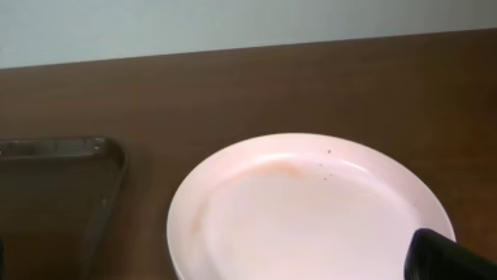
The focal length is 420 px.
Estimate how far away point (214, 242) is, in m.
0.305
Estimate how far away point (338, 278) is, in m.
0.273
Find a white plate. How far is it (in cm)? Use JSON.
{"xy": [299, 207], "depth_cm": 32.6}
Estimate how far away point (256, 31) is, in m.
0.607
